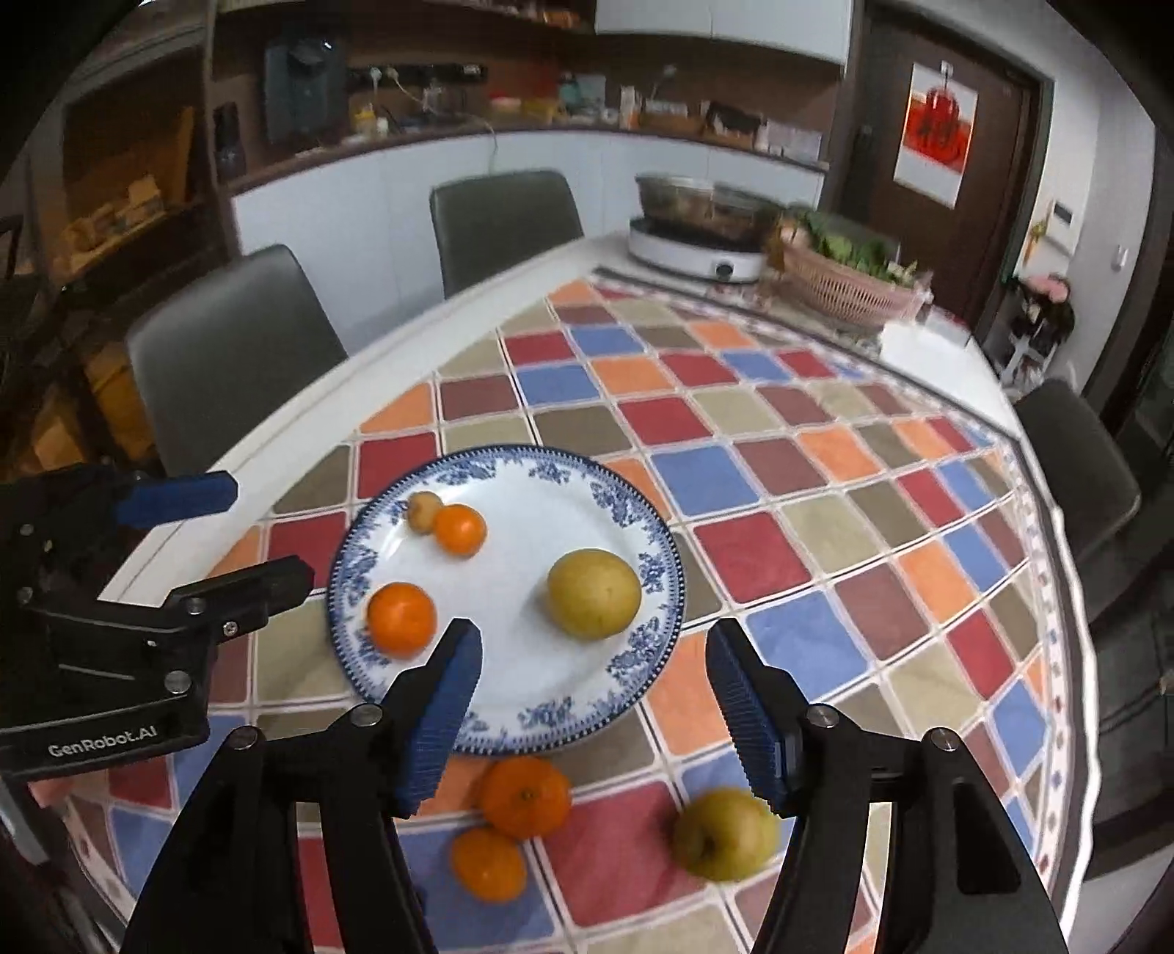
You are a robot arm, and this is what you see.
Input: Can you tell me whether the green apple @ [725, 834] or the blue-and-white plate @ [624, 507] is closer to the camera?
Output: the green apple
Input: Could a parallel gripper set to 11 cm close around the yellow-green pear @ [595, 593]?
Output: yes
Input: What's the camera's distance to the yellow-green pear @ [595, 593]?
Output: 21.9 cm
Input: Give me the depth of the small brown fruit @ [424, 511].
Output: 27.3 cm
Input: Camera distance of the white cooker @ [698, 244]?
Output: 60.2 cm
